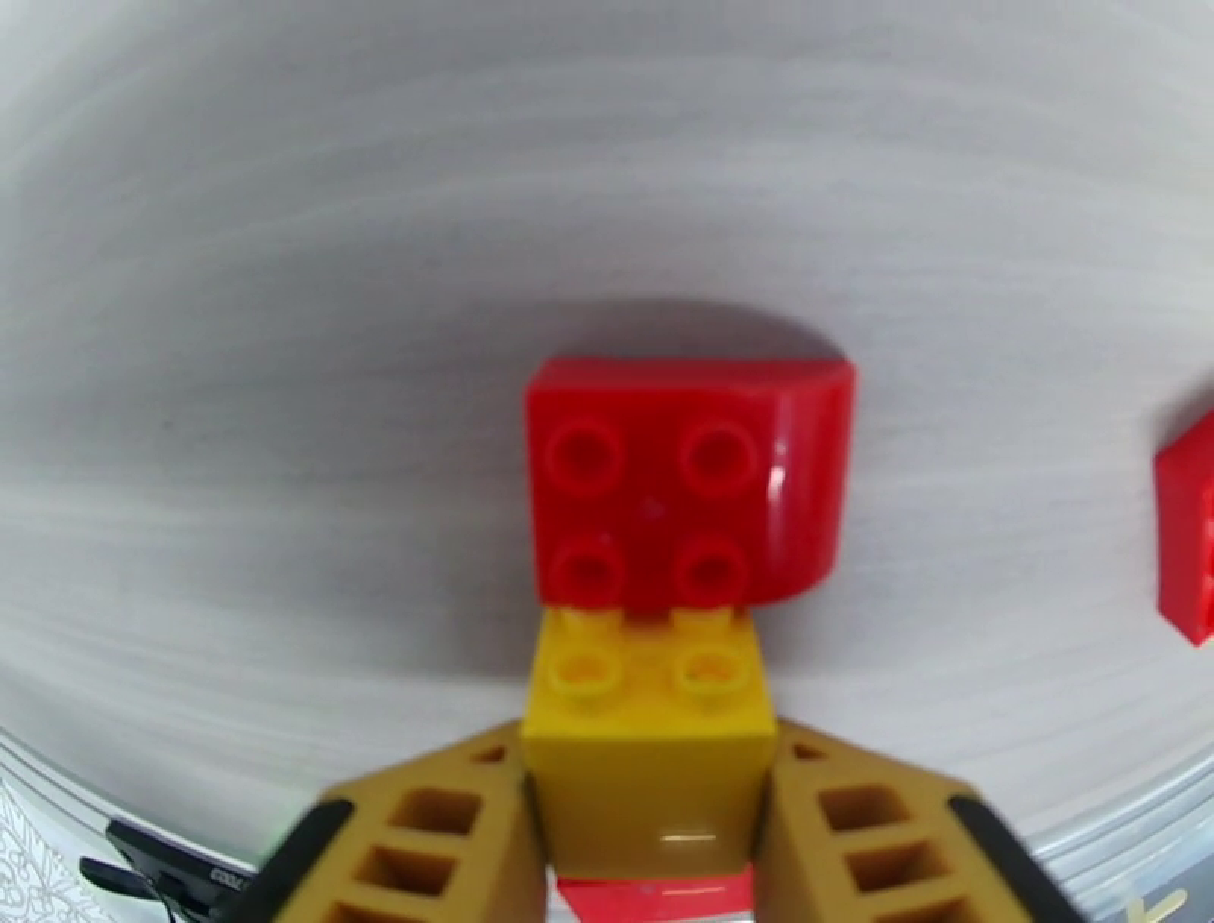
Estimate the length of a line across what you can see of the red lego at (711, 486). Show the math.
Actual span ≈ 4.3 cm
Edges: (531, 485), (842, 487)
Span in the image = √((842 − 531)² + (487 − 485)²) = 311 px
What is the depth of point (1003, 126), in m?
0.08
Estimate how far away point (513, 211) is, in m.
0.09
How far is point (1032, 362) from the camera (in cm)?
9.4
